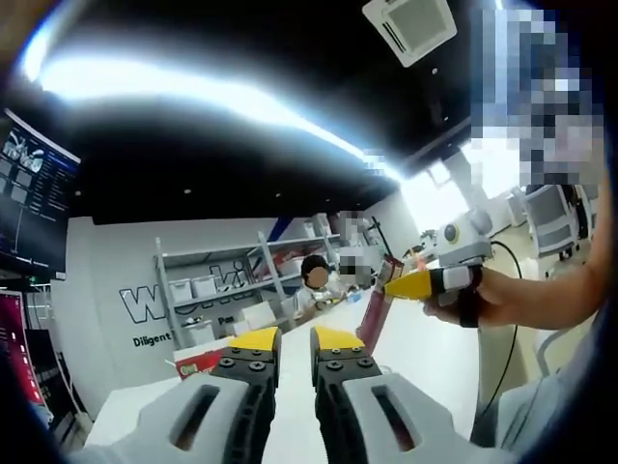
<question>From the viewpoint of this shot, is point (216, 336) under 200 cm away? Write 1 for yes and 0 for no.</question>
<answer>0</answer>
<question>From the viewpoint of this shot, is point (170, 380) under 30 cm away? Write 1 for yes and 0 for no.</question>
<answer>0</answer>
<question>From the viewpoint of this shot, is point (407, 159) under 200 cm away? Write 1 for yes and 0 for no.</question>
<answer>0</answer>
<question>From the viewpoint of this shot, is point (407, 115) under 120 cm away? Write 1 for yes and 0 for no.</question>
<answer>0</answer>
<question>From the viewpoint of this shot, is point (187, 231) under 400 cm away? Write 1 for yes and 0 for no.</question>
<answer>1</answer>
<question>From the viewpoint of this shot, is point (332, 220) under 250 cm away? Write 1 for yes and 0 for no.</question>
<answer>0</answer>
